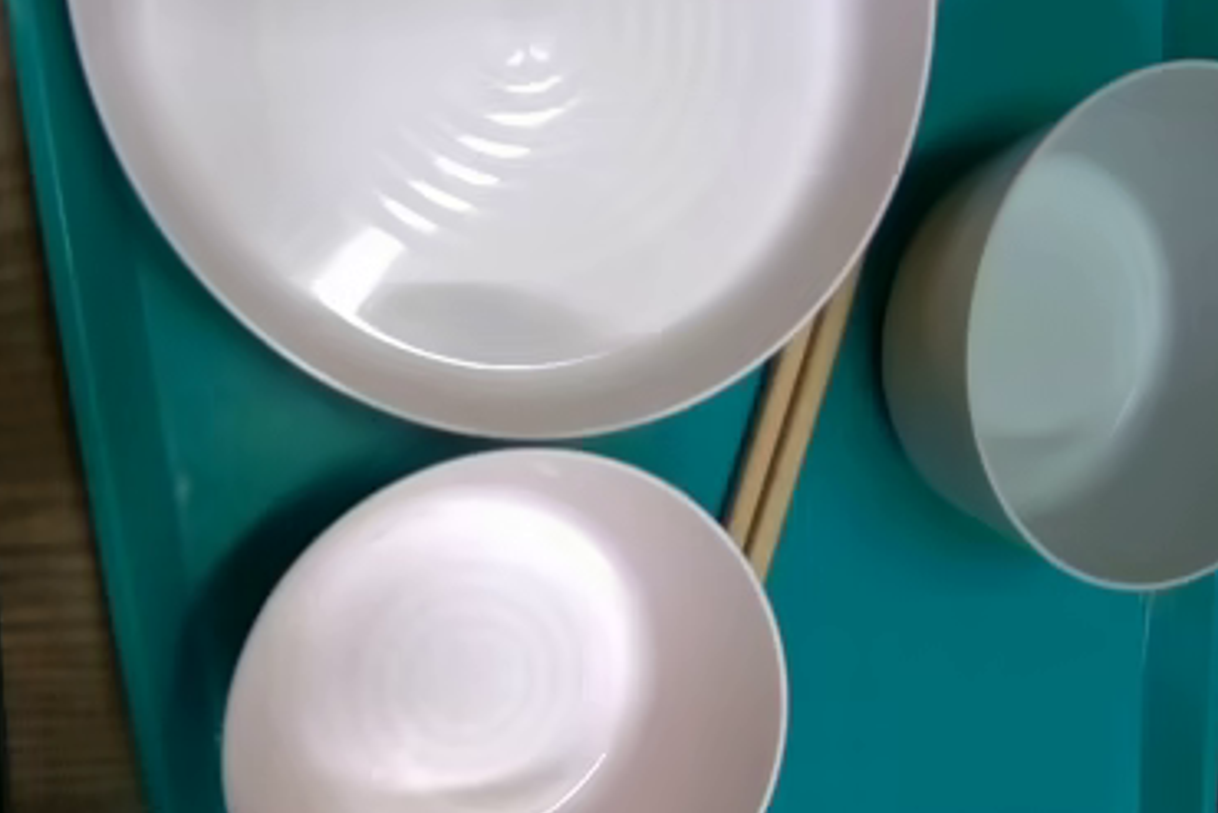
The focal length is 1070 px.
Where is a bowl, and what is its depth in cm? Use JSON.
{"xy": [502, 735], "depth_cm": 25.9}
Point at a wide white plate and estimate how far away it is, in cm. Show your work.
Location: (511, 176)
Endpoints: (146, 200), (883, 200)
Apparent span = 883 − 146 = 737 px
Real span ≈ 16.3 cm
Depth = focal length × real span / apparent span = 1070 × 16.3 / 737 = 23.7 cm
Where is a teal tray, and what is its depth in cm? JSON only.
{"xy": [1008, 692], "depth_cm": 31.0}
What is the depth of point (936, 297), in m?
0.24
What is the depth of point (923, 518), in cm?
29.0
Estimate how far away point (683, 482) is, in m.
0.27
